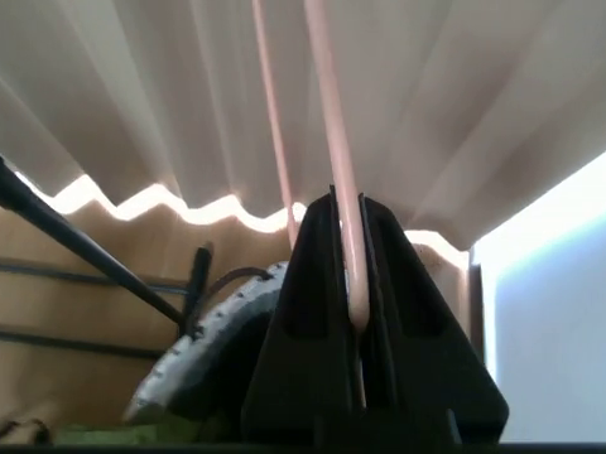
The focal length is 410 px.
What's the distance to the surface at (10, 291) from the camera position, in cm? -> About 100.7cm
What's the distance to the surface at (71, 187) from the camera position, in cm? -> About 106.6cm
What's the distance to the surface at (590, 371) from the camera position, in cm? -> About 67.3cm
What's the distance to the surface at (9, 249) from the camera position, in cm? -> About 104.5cm
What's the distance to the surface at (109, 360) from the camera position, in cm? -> About 96.5cm
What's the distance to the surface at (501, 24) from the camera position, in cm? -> About 48.9cm
